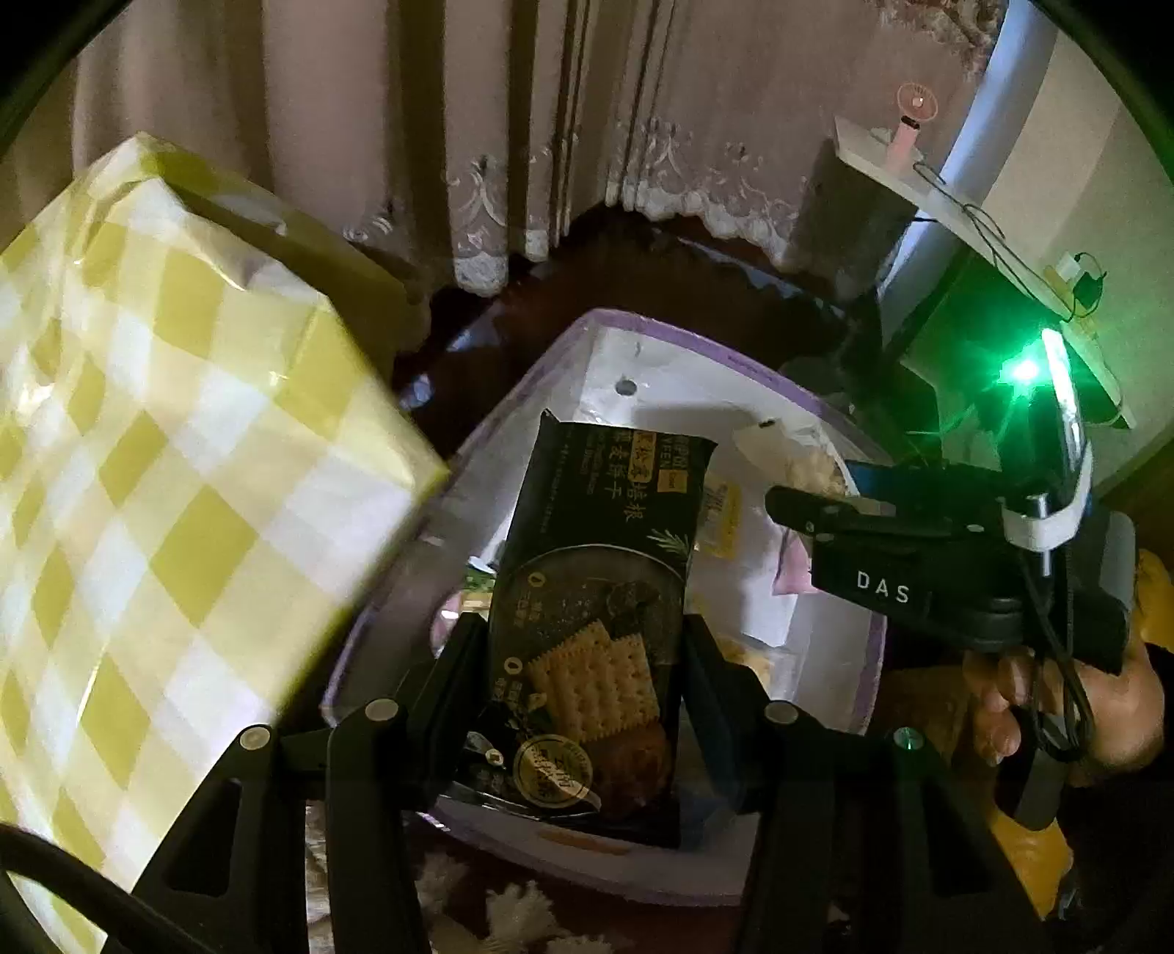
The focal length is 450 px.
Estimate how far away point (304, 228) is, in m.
0.249
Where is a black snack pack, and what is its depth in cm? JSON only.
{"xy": [572, 743], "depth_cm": 9.1}
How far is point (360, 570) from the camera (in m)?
0.172
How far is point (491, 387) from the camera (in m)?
1.073
